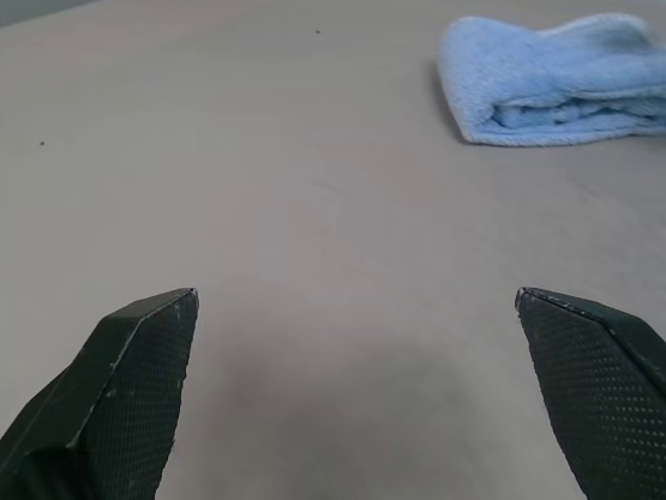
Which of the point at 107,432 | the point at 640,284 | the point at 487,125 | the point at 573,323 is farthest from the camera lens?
the point at 487,125

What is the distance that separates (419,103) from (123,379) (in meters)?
0.314

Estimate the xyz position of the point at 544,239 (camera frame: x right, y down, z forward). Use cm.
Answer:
(10.1, -0.5, 23.0)

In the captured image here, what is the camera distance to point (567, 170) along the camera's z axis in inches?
10.93

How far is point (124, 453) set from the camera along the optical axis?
0.212 feet

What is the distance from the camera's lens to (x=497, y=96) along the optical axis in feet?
0.917

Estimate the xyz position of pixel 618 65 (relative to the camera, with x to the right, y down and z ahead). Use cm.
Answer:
(16.6, -10.8, 28.2)

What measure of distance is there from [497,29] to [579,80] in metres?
0.070

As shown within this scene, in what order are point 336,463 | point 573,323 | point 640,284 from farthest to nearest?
point 640,284
point 336,463
point 573,323

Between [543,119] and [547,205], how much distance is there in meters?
0.073

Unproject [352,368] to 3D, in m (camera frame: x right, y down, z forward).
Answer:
(0.007, 0.043, 0.168)

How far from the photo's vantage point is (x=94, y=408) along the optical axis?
5.9 centimetres

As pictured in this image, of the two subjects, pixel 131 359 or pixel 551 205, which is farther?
pixel 551 205

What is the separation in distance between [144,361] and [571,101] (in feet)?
0.987

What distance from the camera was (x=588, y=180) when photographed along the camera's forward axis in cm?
27.0

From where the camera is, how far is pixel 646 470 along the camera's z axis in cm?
6.5

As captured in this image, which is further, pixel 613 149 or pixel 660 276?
pixel 613 149

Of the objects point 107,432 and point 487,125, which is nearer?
point 107,432

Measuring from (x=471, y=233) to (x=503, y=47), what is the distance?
143 mm

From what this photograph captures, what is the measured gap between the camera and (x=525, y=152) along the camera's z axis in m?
0.292

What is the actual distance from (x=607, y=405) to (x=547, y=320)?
23 millimetres

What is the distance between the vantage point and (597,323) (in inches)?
3.05

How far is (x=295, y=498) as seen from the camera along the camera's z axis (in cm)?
13.4
